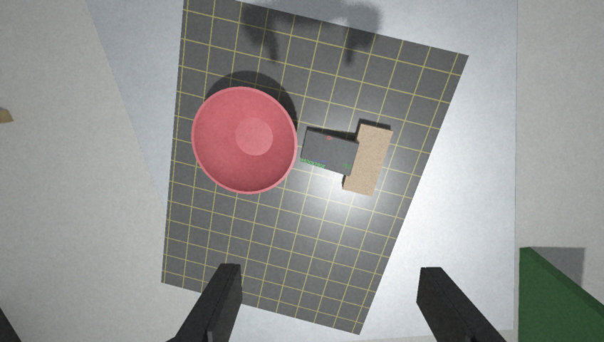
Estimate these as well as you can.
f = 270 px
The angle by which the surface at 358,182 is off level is 0 degrees.
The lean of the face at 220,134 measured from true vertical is 42 degrees.
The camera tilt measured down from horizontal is 72 degrees.
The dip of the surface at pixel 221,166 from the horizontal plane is 54 degrees.
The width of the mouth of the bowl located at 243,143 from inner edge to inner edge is 13.8 cm.
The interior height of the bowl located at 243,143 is 5.2 cm.
